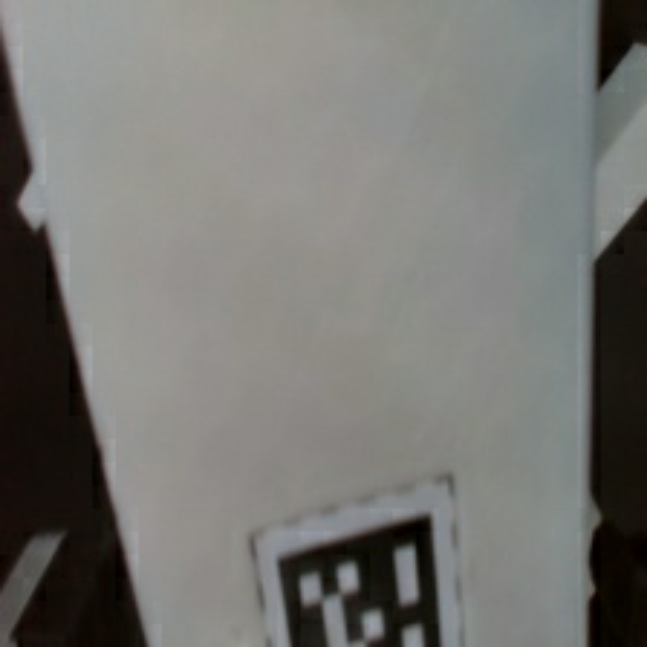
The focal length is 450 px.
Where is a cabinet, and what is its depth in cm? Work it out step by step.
Position in the image: (319, 261)
Edge pixels: (73, 323), (587, 323)
Apparent size = 587 - 73 = 514 px
Physical size ≈ 5.4 cm
Distance from the camera = focal length × physical size / apparent size = 450 × 5.4 / 514 = 4.7 cm
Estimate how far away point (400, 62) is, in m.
0.046
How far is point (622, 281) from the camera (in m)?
0.223
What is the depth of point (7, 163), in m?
0.213
